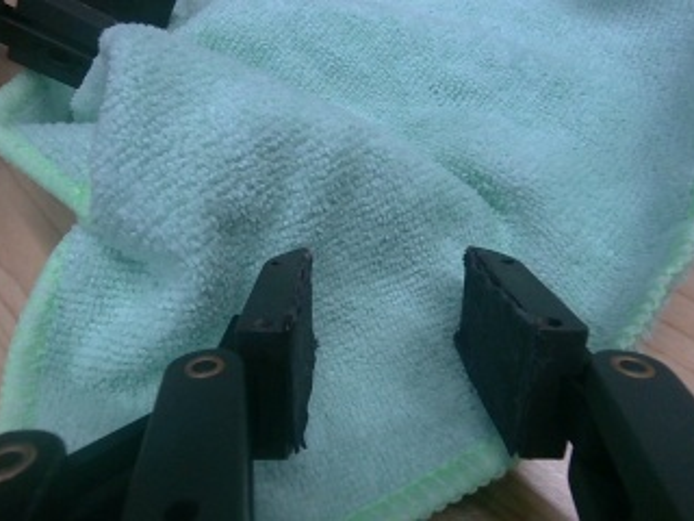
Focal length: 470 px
<question>Say which is nearer to the lens: the spot at (345, 298) or the spot at (692, 77).</question>
<answer>the spot at (345, 298)</answer>
<question>How far from the spot at (356, 244) is the spot at (113, 185)? A rough figure will do.</question>
<answer>5 cm</answer>
<question>Nearer to camera: the spot at (92, 305), or the spot at (551, 87)?</question>
<answer>the spot at (92, 305)</answer>
<question>distance camera the spot at (356, 244)
A rough figure will do.</question>
<answer>10 cm</answer>
<question>Give the depth of the spot at (673, 172) relative to the camera. A rough figure will do.</question>
<answer>10 cm</answer>
